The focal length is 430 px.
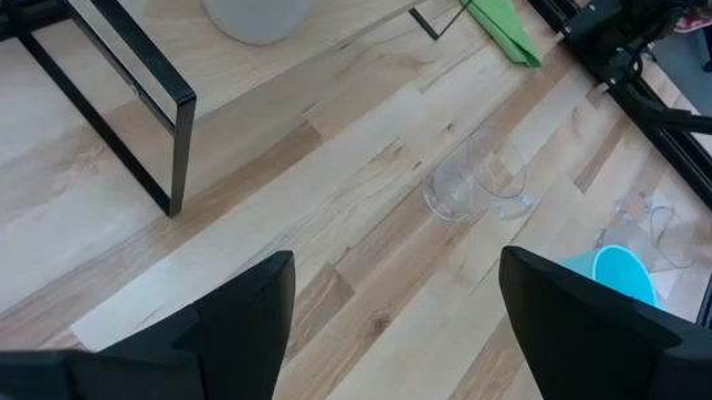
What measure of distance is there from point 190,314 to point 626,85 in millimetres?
795

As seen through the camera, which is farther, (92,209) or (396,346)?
(396,346)

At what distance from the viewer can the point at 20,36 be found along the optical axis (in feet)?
1.17

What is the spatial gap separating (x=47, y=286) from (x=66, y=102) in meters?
0.15

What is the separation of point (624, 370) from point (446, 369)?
0.38 meters

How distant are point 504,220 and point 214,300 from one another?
47.4cm

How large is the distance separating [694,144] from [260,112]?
71.7cm

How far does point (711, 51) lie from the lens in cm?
287.4

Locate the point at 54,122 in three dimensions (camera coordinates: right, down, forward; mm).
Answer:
(-247, -63, 344)

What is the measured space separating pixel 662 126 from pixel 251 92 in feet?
2.30

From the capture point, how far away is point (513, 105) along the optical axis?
1.918 feet

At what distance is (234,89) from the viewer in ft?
0.82

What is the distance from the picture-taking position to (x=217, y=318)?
0.07 m

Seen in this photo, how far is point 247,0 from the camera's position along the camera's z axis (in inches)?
9.19

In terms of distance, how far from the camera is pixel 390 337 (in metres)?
0.40

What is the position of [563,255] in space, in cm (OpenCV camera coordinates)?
(25.7, 6.8, 52.6)

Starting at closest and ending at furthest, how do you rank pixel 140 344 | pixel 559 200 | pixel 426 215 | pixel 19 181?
pixel 140 344, pixel 19 181, pixel 426 215, pixel 559 200

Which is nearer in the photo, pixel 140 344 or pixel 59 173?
pixel 140 344

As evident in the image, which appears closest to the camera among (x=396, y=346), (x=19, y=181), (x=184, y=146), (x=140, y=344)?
(x=140, y=344)

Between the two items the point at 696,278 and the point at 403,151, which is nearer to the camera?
the point at 403,151

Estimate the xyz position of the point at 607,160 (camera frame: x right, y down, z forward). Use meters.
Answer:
(0.376, -0.059, 0.629)

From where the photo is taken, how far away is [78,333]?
305 mm

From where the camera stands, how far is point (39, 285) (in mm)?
305
